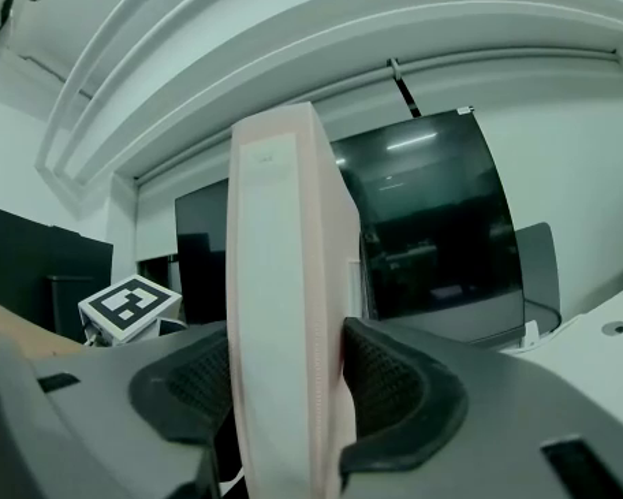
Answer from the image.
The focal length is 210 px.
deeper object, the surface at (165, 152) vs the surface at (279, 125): surface at (165, 152)
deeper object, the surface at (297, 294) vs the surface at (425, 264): surface at (425, 264)
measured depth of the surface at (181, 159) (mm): 1044
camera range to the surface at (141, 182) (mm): 1200
